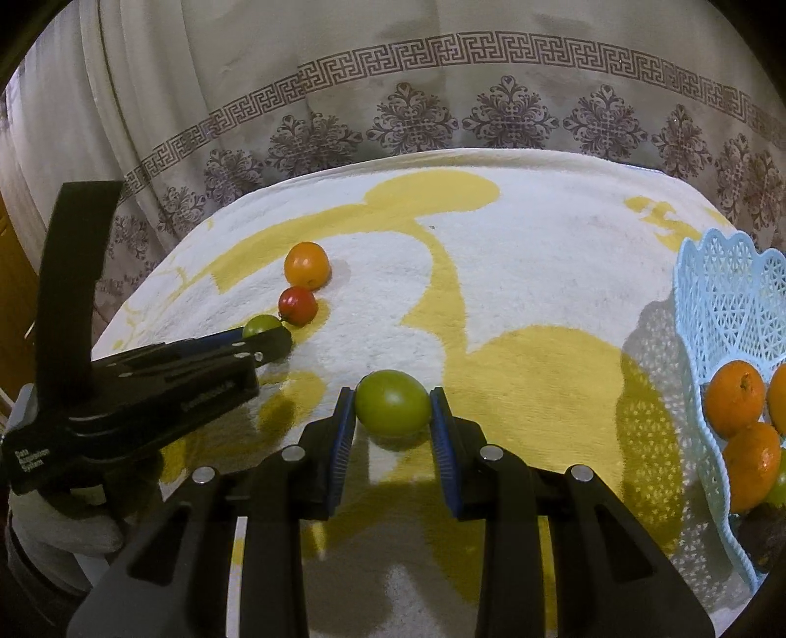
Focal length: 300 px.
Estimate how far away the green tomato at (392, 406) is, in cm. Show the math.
Actual size ≈ 2.7 cm
Edge pixels: (392, 370), (392, 438)
Size in pixels = 438 − 370 = 68 px
Distance from the camera = focal length × actual size ÷ size in pixels = 300 × 2.7 ÷ 68 = 11.9 cm
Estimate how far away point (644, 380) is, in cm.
11.5
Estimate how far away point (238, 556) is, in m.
0.10
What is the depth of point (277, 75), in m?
0.34
